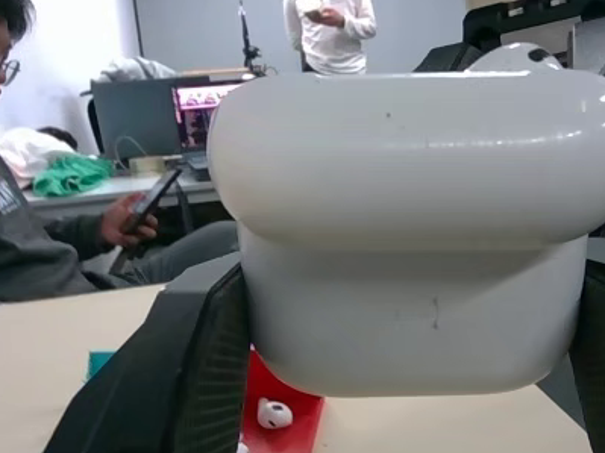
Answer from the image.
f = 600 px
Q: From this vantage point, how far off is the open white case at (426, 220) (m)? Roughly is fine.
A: 0.07m
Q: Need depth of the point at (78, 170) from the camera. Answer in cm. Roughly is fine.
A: 152cm
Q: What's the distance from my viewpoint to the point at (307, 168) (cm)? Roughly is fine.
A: 7cm
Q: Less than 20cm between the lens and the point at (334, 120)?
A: Yes
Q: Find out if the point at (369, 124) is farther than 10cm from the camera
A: No
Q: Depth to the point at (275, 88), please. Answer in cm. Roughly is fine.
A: 8cm
